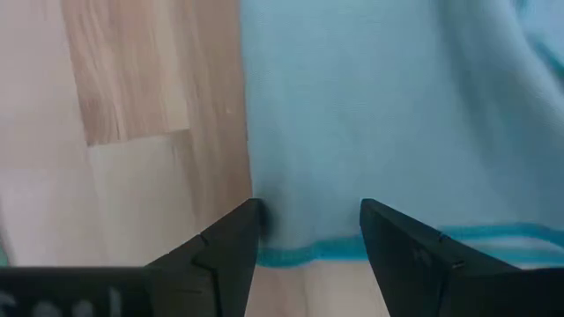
Operator: Check whether the distance from the camera to the surface at [63, 245] is below 48 millimeters.
Robot: No.
Operator: What's the range from the camera to the surface at [42, 66], in mm?
Robot: Approximately 117 millimeters.
Operator: What's the camera depth reading for the hem at pixel [307, 254], in mm?
Robot: Approximately 117 millimeters.
Operator: what depth is the surface at [387, 32] at
Measure in mm.
Robot: Approximately 116 millimeters.
